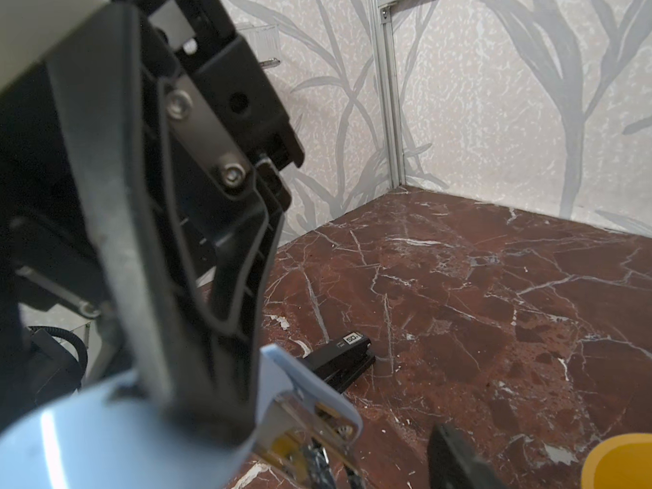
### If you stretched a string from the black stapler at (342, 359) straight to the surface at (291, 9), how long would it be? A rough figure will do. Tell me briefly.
From the black stapler at (342, 359) to the surface at (291, 9) it is 0.64 m.

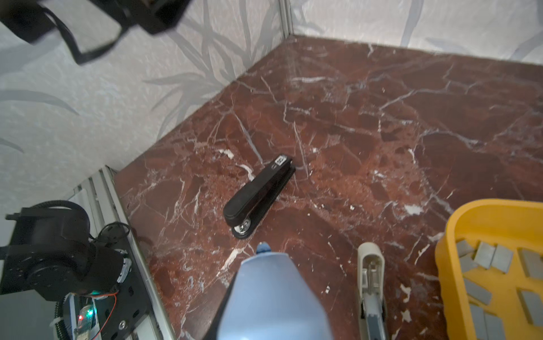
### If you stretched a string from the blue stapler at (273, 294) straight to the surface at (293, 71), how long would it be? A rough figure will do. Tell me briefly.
From the blue stapler at (273, 294) to the surface at (293, 71) it is 0.56 m.

